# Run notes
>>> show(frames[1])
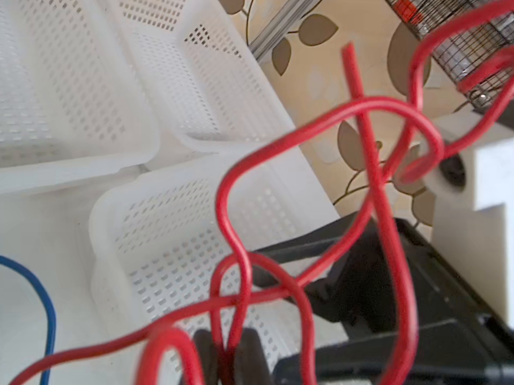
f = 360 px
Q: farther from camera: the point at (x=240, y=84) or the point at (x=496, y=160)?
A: the point at (x=240, y=84)
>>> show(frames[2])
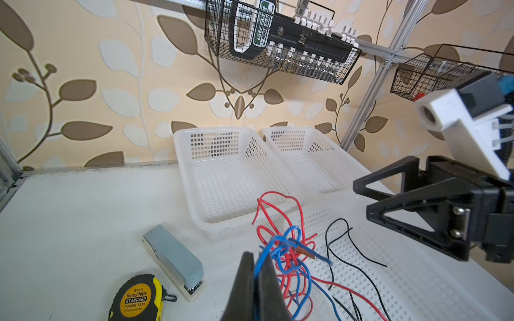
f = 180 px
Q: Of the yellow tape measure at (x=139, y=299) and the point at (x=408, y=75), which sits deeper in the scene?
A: the point at (x=408, y=75)
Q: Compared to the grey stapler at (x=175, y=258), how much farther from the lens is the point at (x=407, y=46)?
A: about 0.367 metres
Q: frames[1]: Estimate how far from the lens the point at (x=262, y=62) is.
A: about 0.907 metres
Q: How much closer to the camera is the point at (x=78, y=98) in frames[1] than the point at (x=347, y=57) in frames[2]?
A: 0.079 metres
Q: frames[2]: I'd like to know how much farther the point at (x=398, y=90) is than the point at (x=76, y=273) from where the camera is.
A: about 0.318 metres
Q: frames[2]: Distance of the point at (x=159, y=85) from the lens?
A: about 0.482 metres
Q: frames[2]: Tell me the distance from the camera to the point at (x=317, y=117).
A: about 0.770 metres
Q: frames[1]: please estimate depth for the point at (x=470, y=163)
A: about 0.145 metres
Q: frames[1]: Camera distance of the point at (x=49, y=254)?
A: about 0.323 metres
